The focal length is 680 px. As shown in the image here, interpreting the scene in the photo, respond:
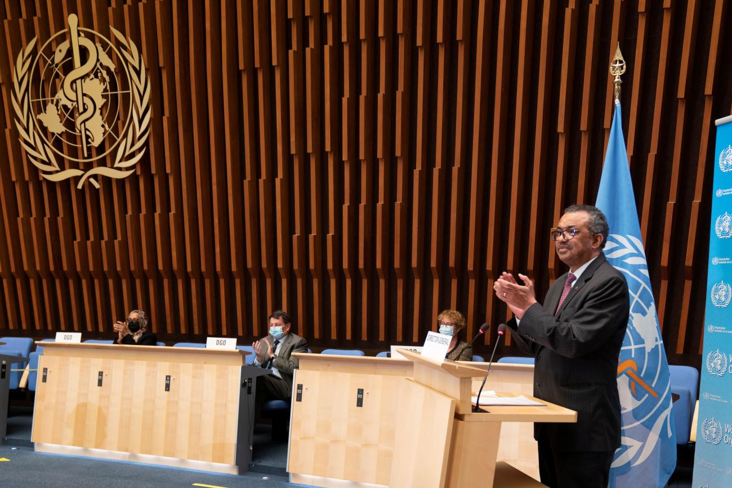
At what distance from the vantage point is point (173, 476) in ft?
15.3

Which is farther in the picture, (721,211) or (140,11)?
(140,11)

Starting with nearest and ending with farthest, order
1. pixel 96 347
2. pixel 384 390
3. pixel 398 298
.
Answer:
pixel 384 390 → pixel 96 347 → pixel 398 298

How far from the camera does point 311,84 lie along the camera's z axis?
6.41 m

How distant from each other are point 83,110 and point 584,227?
614 centimetres

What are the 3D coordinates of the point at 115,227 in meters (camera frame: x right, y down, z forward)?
(-2.70, -0.18, 7.39)

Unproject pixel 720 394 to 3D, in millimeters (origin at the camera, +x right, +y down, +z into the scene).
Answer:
(1747, 744, 3375)

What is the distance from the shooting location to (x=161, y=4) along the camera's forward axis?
6.86 meters

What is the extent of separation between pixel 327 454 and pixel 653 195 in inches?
128

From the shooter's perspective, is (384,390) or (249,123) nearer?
(384,390)

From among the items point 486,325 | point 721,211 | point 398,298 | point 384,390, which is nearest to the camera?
point 486,325

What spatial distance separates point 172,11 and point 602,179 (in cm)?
477

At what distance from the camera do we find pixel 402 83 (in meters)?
6.16

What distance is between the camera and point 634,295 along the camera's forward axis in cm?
404

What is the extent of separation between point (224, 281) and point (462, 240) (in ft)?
8.04

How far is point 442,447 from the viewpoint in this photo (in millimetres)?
2100

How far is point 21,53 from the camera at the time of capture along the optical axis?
24.1ft

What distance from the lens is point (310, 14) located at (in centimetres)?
639

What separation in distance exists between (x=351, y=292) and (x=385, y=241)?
0.62 meters

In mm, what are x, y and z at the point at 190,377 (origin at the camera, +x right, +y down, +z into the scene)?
(-1281, 975, 5004)

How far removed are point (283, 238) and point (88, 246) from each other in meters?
2.25

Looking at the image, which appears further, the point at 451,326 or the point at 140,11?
the point at 140,11

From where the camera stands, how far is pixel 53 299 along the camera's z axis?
7.69 meters
